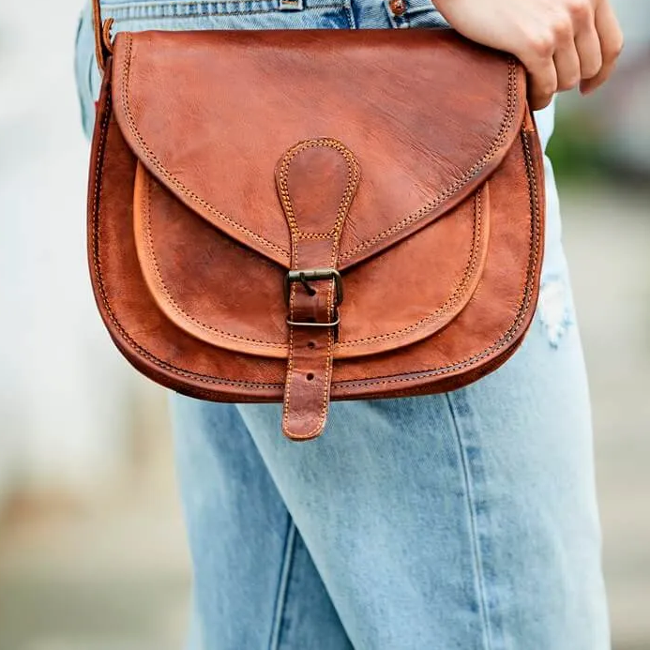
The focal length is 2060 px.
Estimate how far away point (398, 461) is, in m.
1.17
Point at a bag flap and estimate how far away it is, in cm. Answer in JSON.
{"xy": [318, 94], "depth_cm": 114.7}
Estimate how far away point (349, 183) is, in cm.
112.8
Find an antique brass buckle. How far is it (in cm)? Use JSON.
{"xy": [311, 291], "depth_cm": 110.5}
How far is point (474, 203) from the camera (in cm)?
113.1
